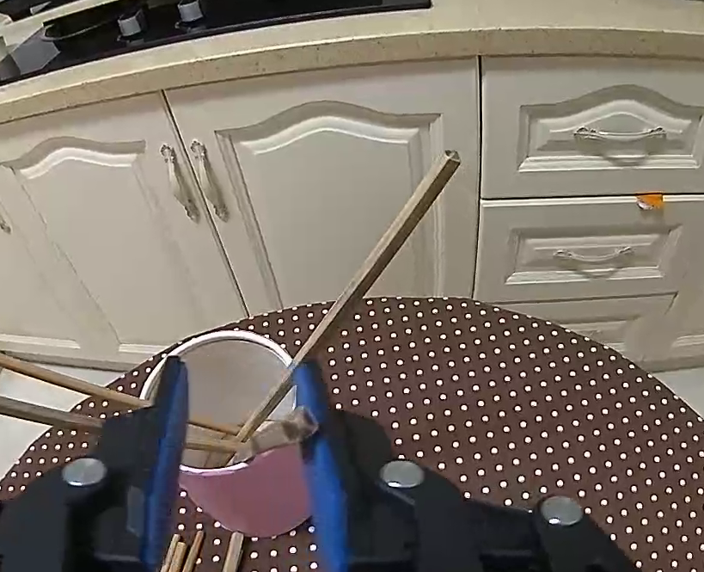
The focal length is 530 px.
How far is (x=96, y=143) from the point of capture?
26.30 inches

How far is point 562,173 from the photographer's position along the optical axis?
0.665m

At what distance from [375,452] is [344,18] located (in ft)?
1.959

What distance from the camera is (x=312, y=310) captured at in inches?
15.88

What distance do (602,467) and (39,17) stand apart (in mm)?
886

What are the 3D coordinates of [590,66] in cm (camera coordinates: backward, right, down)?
(-54.6, 29.5, -24.5)

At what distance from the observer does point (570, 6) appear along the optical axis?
0.549 meters

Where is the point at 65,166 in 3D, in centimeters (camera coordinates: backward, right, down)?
(-70.4, -42.8, -17.9)

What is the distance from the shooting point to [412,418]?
33.4 centimetres

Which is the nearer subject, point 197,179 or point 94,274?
point 197,179

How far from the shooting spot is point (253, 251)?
0.819 m

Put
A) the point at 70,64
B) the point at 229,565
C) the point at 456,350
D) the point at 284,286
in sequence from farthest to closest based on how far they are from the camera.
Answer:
1. the point at 284,286
2. the point at 70,64
3. the point at 456,350
4. the point at 229,565

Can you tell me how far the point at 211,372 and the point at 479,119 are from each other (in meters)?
0.486

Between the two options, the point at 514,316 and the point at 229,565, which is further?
the point at 514,316

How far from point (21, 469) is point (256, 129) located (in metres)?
0.485

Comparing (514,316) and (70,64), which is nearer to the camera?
(514,316)

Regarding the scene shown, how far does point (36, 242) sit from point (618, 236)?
98.8 centimetres

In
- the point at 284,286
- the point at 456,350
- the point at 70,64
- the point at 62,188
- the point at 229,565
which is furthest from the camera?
the point at 284,286

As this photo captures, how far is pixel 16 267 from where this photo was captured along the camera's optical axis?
2.959ft

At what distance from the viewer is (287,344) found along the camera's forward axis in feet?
1.254

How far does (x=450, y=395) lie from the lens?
0.341 metres

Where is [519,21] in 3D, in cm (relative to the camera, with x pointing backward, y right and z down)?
(-52.8, 20.3, -28.8)

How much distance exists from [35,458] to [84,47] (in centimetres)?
63.1
